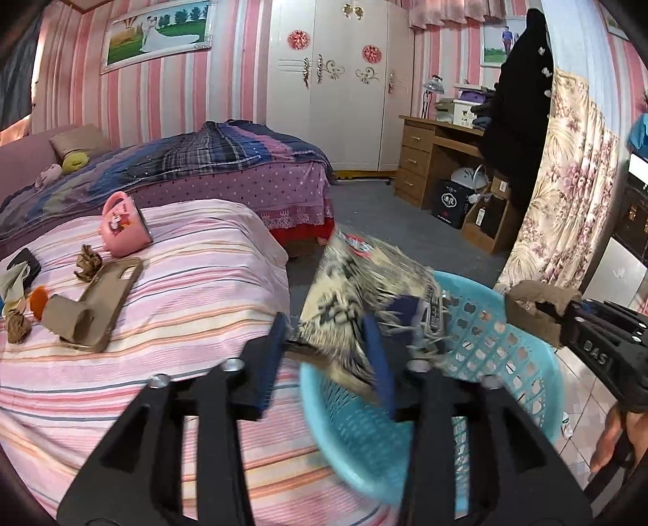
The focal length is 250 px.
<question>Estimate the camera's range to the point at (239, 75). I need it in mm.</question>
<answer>2038</answer>
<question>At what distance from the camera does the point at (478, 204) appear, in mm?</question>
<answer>1455</answer>
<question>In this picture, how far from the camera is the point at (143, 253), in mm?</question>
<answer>280</answer>
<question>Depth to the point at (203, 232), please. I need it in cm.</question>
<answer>33.0</answer>
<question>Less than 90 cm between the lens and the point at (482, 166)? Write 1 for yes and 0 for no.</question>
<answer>0</answer>
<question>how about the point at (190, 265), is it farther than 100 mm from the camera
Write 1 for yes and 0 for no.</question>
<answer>1</answer>
